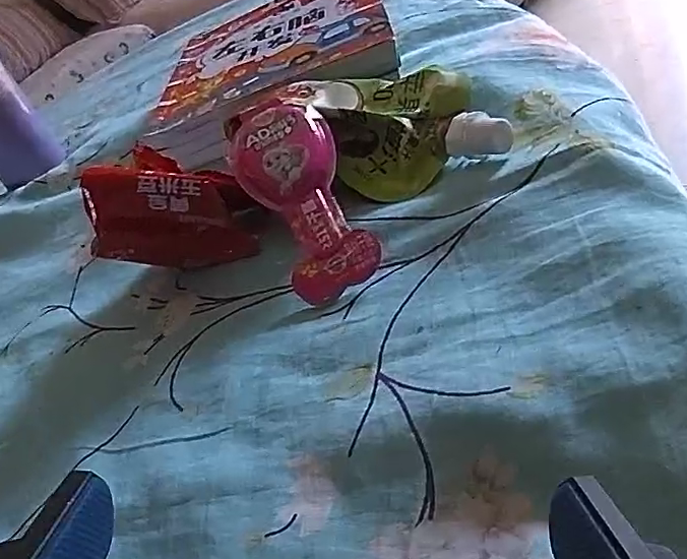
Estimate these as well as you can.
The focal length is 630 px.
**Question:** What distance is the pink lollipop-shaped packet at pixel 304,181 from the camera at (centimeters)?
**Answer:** 25.0 cm.

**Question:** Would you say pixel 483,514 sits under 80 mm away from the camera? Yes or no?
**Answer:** No.

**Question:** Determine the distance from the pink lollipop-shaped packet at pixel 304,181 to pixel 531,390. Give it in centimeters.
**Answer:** 13.1 cm.

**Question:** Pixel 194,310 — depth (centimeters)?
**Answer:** 26.2 cm.

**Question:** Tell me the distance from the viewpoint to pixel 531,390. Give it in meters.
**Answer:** 0.160 m.

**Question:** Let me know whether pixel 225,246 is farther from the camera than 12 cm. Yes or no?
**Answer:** Yes.

